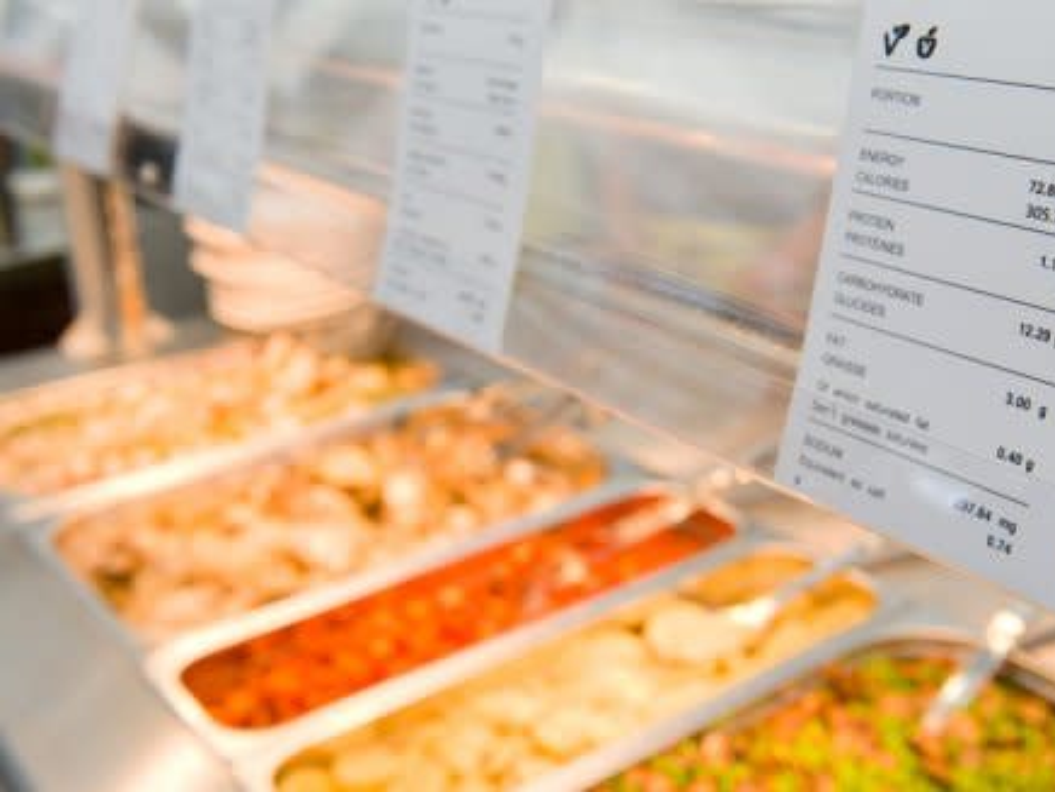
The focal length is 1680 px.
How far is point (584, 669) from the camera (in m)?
1.093
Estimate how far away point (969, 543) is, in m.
0.674
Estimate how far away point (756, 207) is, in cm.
74.2
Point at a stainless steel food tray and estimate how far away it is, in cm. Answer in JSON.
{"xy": [262, 458], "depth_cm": 129.8}
